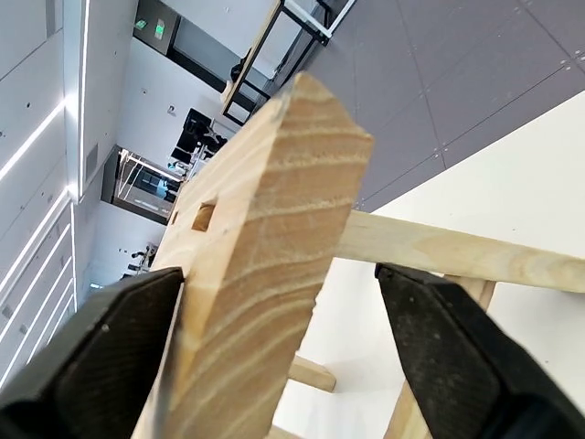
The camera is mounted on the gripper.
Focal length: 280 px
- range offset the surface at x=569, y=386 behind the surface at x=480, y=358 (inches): 4.1
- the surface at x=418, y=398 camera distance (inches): 2.9
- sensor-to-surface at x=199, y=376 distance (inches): 2.7
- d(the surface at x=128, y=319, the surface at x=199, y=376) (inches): 0.9
